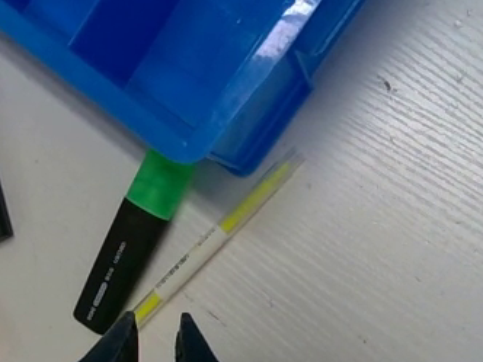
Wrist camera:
Q: how far ahead along the gripper direction is the green-black highlighter at <153, 201>
Roughly is fine.
A: 12cm.
Q: I need to center on the blue tray at <195, 16>. Shift left or right?
A: Right.
Q: Robot self-check: advance 40cm in gripper direction; still short of the blue tray at <195, 16>?
A: No.
